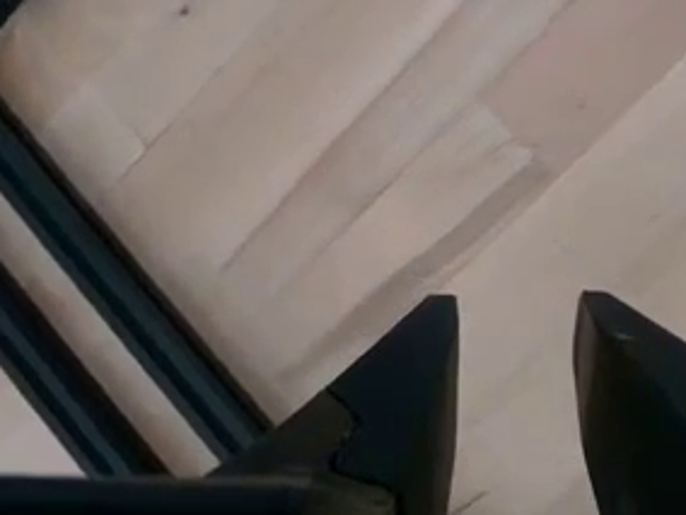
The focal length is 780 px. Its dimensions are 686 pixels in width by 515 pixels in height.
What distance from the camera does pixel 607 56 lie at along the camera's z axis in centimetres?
30.3

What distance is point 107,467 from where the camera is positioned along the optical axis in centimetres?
37.1

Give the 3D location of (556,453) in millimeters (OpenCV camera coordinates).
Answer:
(89, 81, 322)

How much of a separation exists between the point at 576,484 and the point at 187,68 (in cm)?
25.1

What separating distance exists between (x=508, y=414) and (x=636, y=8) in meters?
0.176

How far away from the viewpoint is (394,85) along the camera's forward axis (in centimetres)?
33.4

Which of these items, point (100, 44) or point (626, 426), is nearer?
point (626, 426)

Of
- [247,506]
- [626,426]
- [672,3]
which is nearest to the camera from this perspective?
[247,506]

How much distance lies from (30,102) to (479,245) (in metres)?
0.231

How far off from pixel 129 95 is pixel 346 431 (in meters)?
0.339

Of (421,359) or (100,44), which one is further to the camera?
(100,44)

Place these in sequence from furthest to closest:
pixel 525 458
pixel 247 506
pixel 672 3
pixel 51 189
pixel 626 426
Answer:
pixel 51 189
pixel 525 458
pixel 672 3
pixel 626 426
pixel 247 506

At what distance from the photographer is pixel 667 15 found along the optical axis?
0.294m

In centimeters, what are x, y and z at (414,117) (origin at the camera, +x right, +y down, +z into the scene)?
(3.1, -6.0, 33.3)

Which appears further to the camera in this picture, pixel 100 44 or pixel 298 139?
pixel 100 44

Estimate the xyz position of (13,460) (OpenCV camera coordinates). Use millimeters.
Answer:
(-156, 96, 404)

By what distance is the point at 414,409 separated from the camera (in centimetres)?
7.1

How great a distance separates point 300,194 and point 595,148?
0.130 meters

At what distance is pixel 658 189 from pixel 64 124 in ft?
0.910

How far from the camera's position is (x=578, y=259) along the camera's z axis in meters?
0.313

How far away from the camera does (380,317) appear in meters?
0.344

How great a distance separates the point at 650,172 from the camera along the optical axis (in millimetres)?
301

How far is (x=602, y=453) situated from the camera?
0.295ft
